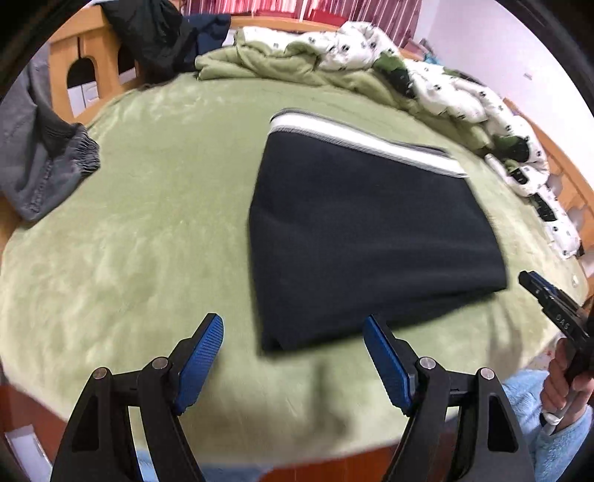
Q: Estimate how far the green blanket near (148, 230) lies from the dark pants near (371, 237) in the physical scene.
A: The Euclidean distance from the dark pants near (371, 237) to the green blanket near (148, 230) measures 22.3 centimetres.
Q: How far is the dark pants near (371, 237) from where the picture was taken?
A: The photo places the dark pants near (371, 237) at a depth of 19.1 centimetres.
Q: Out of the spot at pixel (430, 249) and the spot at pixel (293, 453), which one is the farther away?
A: Between the spot at pixel (293, 453) and the spot at pixel (430, 249), the one that lies farther from the camera is the spot at pixel (430, 249).
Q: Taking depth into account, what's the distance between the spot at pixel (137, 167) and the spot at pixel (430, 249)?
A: The direct distance between the spot at pixel (137, 167) and the spot at pixel (430, 249) works out to 39.4 centimetres.
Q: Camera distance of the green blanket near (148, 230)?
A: By my estimate, the green blanket near (148, 230) is 20.7 centimetres from the camera.
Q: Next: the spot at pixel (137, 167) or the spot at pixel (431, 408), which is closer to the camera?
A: Of the two, the spot at pixel (137, 167) and the spot at pixel (431, 408), the one nearest the camera is the spot at pixel (431, 408).
